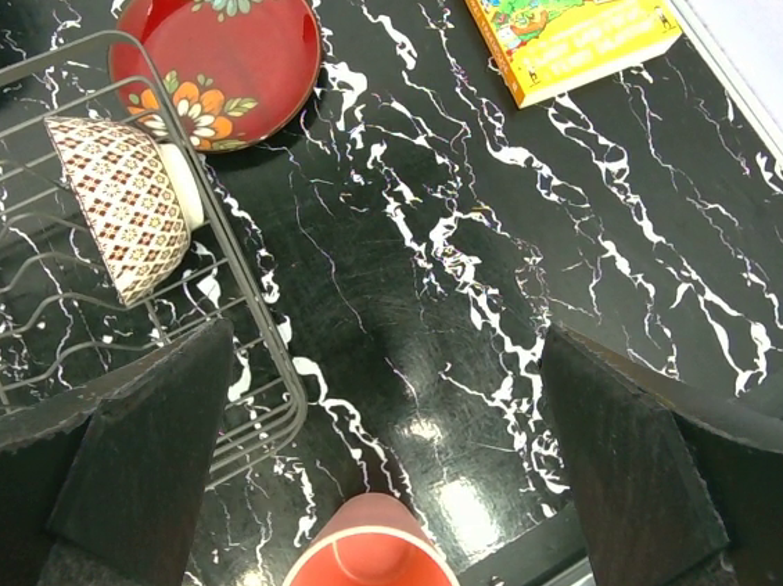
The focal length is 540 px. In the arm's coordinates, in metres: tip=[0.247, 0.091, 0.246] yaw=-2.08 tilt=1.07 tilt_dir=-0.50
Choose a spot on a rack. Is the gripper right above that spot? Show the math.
Rack: pixel (36, 323)
Spot straight below the gripper: (392, 361)
Gap right in the picture: about -0.254 m
Gap up in the picture: about 0.028 m
Picture right, in the arm's axes = (cos(yaw), sin(yaw)) = (cos(-2.08), sin(-2.08)) = (-0.487, -0.873)
Picture up, in the arm's axes = (-sin(yaw), cos(yaw)) = (0.873, -0.487)
Move = gap right * picture right + gap up * picture up = -0.254 * (-0.487, -0.873) + 0.028 * (0.873, -0.487) = (0.148, 0.208) m
New position = tip + move = (0.247, 0.091) + (0.148, 0.208) = (0.395, 0.299) m
Distance to move = sqrt(0.148^2 + 0.208^2) = 0.255 m
Lined up (within 0.02 m)? 0.255 >= 0.02, so no
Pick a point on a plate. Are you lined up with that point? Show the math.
Plate: pixel (230, 35)
Spot straight below the gripper: (392, 361)
Gap right in the picture: about -0.123 m
Gap up in the picture: about 0.249 m
Picture right, in the arm's axes = (cos(yaw), sin(yaw)) = (cos(-2.08), sin(-2.08)) = (-0.487, -0.873)
Picture up, in the arm's axes = (-sin(yaw), cos(yaw)) = (0.873, -0.487)
Move = gap right * picture right + gap up * picture up = -0.123 * (-0.487, -0.873) + 0.249 * (0.873, -0.487) = (0.277, -0.014) m
New position = tip + move = (0.247, 0.091) + (0.277, -0.014) = (0.524, 0.077) m
Distance to move = sqrt(0.277^2 + (-0.014)^2) = 0.277 m
Lined up (within 0.02 m)? 0.277 >= 0.02, so no
